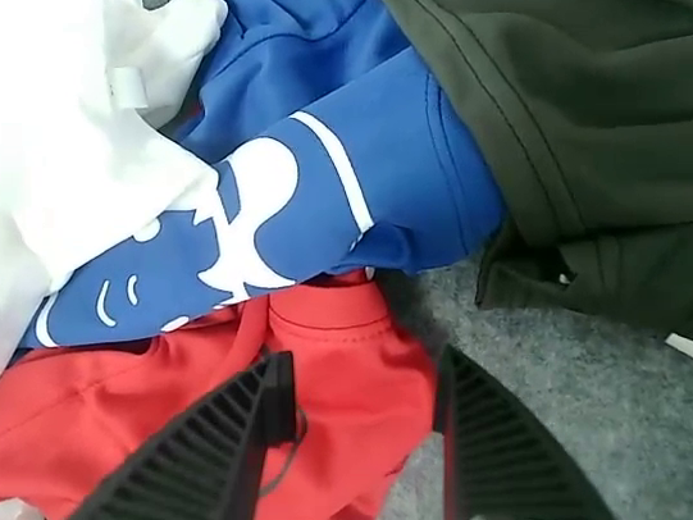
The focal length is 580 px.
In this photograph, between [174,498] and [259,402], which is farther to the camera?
[259,402]

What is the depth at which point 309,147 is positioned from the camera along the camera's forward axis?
0.197m

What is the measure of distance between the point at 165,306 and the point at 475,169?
0.117 m

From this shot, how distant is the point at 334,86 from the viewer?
232mm

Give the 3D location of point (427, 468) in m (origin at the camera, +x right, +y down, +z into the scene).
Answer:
(0.032, 0.084, 0.233)

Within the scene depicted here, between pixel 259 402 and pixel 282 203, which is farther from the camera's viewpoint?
pixel 282 203

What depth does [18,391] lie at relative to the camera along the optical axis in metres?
0.201

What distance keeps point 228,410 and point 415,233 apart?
10.1cm

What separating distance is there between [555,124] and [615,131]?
0.023 metres

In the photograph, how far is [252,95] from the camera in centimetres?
22.2

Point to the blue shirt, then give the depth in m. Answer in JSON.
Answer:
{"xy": [305, 179], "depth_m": 0.194}

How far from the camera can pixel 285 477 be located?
212 millimetres

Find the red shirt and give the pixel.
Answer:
(177, 410)

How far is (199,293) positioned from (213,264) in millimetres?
12

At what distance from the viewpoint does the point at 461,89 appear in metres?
0.189

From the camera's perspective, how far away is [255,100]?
22.2 cm

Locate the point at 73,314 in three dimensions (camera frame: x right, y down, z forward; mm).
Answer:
(-103, 20, 215)

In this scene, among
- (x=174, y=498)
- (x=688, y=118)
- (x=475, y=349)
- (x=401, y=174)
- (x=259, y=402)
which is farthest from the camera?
(x=475, y=349)

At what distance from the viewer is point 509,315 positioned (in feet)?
0.766
